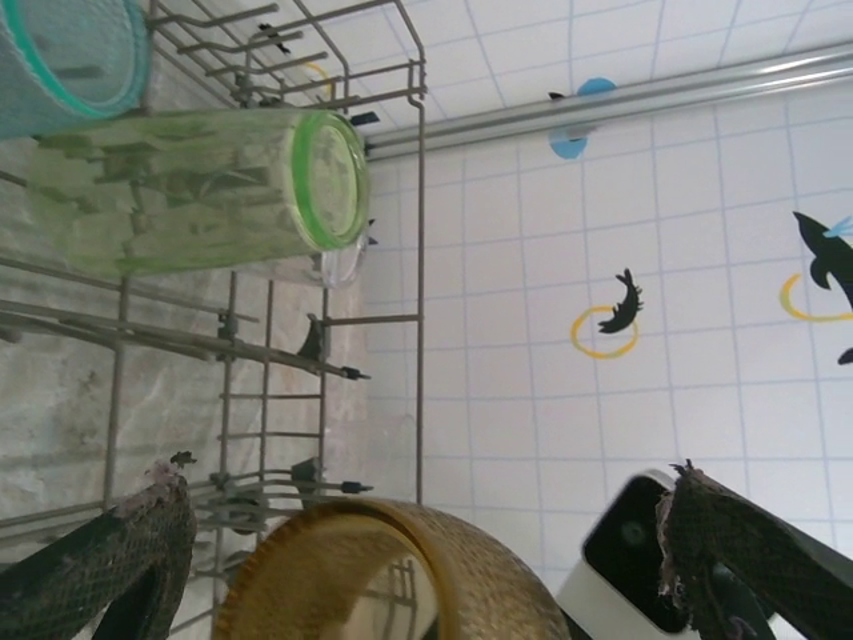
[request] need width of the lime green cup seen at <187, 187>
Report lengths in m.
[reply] 0.069 m
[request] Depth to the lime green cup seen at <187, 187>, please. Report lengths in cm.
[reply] 21.9 cm
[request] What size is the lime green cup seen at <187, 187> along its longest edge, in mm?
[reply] 161 mm
